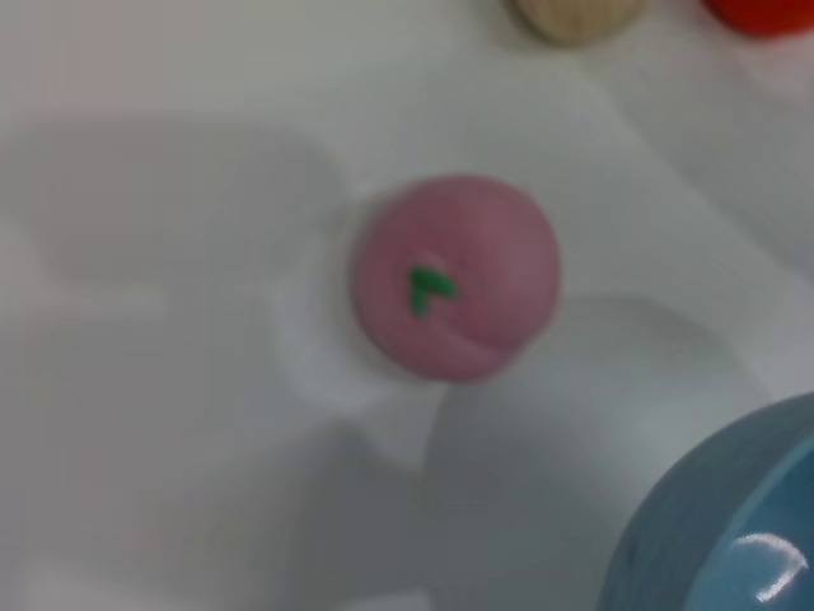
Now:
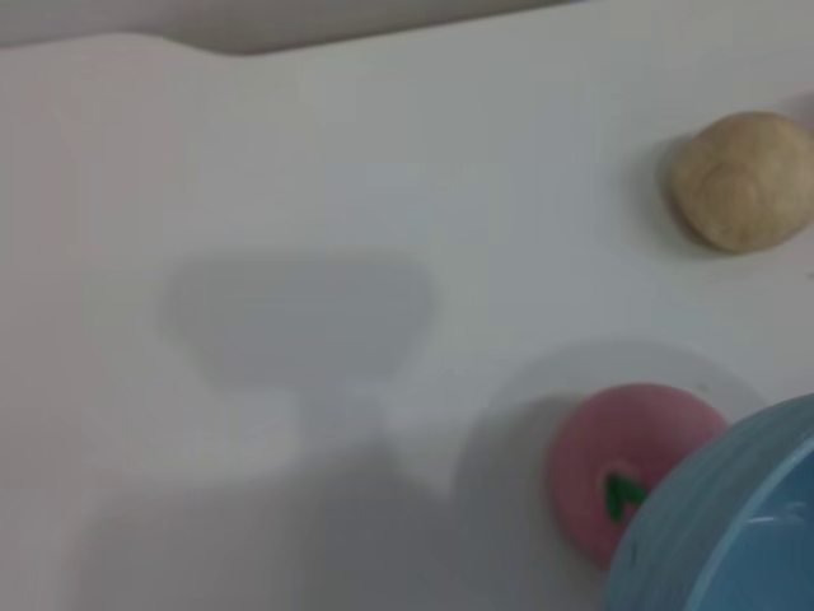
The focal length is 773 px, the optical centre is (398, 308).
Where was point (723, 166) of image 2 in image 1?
out of view
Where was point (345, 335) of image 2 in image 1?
[116, 123]
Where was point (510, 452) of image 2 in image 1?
[316, 258]
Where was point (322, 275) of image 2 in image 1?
[86, 50]
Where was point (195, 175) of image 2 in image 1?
out of view
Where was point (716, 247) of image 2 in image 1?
[550, 39]
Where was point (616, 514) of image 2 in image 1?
[420, 312]
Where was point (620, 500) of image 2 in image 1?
[424, 297]
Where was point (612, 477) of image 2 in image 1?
[416, 272]
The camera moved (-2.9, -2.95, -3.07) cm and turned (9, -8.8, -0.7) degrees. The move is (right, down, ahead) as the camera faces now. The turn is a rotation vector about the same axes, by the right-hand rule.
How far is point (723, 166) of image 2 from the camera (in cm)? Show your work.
Match in image 1: out of view, so can't triangulate
Depth by eye ≈ 30.7 cm
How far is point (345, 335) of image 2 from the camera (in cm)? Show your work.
Match in image 1: (116, 123)
Lens distortion: small
Without the rotation = (116, 123) rotated by (-9, 8.8, 0.7) degrees = (251, 250)
Parallax in x = 251 − 345 = -94 px
Pixels from centre = 251 − 398 = -147 px
Depth = (focal length × move right − pixels from centre × move ahead) ÷ parallax = (773 × (-2.9) − (-147) × (-3.07)) ÷ (-94) = (-2241.7 − 451.29) ÷ (-94) = -2692.99 ÷ (-94) = 28.6 cm
